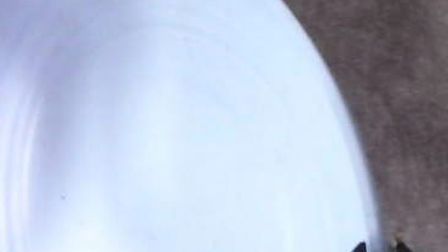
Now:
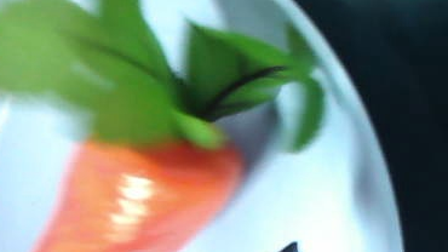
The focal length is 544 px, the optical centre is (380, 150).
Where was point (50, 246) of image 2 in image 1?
out of view
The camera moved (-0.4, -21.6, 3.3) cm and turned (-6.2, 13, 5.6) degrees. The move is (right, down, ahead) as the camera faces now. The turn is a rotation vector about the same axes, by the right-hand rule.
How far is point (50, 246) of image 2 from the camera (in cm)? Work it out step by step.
In image 1: out of view, so can't triangulate
Depth ≈ 16.5 cm
